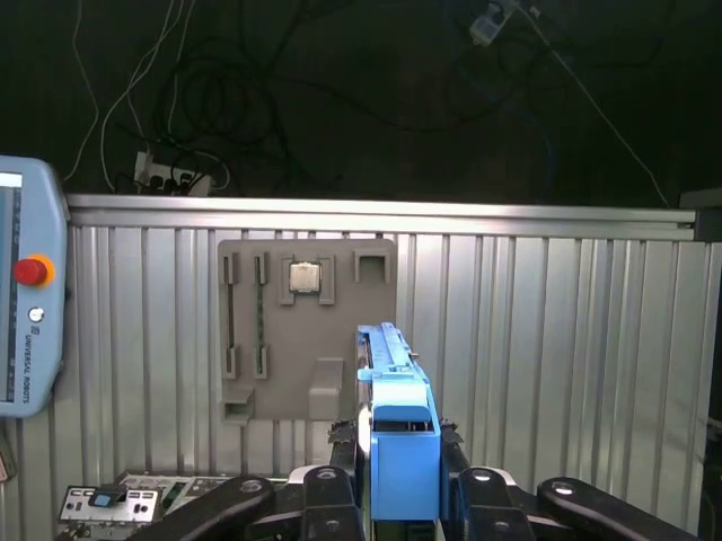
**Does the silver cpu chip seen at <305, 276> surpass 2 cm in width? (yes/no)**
Yes.

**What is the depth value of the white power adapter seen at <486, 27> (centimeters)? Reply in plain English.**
About 126.9 cm from the camera.

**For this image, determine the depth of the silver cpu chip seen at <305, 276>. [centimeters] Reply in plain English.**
It's 51.0 cm away.

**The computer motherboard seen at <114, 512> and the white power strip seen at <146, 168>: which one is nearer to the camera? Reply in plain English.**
The computer motherboard.

